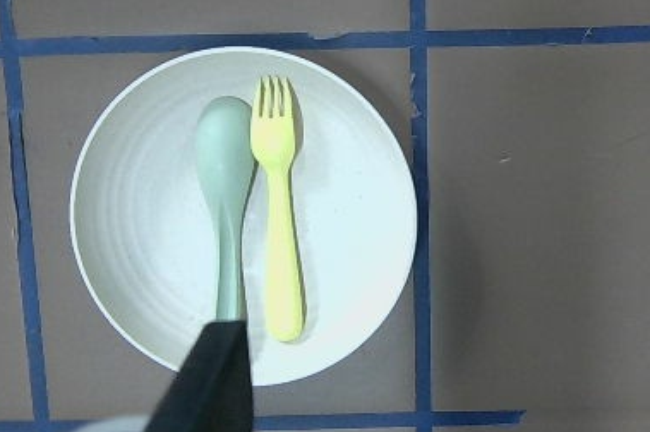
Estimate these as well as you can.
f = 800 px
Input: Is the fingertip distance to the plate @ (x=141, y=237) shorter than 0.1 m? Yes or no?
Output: No
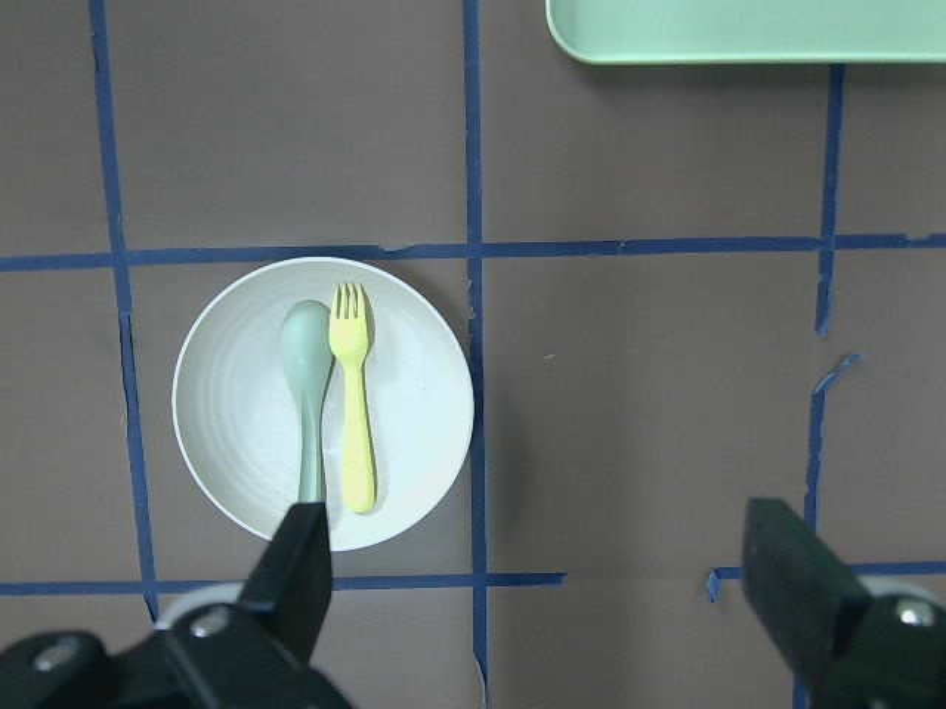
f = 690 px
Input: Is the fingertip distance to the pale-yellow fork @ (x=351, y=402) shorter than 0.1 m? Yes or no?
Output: No
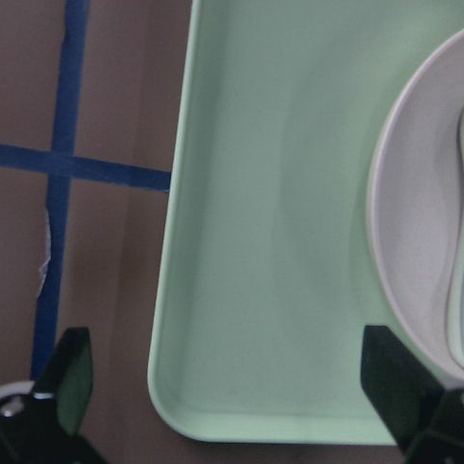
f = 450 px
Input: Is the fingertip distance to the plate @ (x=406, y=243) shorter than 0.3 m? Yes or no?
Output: Yes
